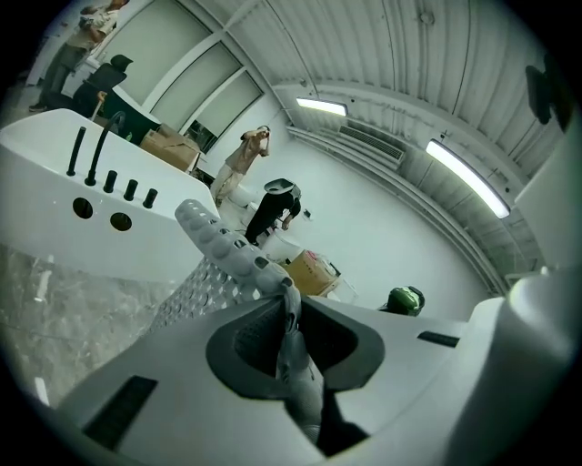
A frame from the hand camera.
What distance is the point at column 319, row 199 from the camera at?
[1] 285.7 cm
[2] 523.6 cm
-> 1
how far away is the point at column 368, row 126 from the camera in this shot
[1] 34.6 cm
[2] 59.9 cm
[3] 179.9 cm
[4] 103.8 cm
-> 3
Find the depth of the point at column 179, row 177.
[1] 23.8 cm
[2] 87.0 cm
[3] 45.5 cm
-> 2
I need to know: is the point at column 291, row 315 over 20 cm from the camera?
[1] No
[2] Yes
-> 1
